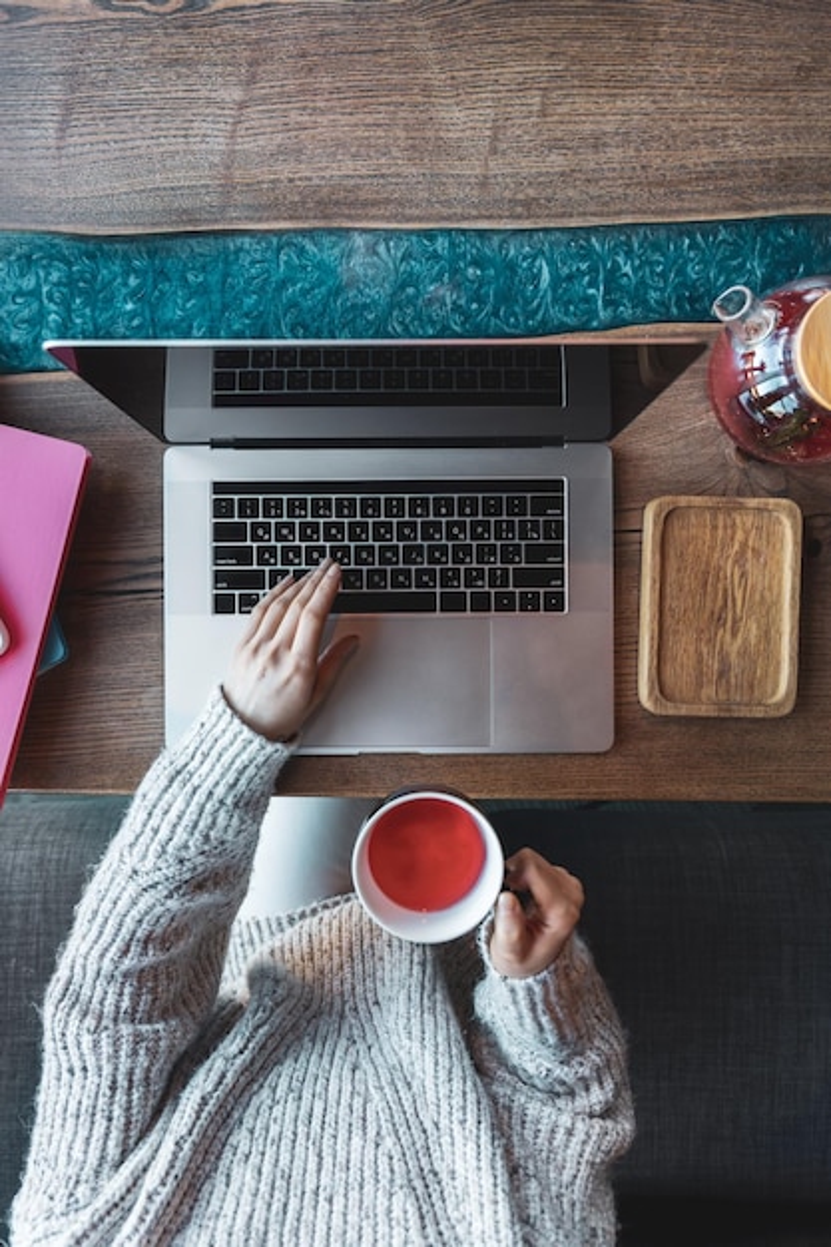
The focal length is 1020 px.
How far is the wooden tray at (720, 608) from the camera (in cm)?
84.8
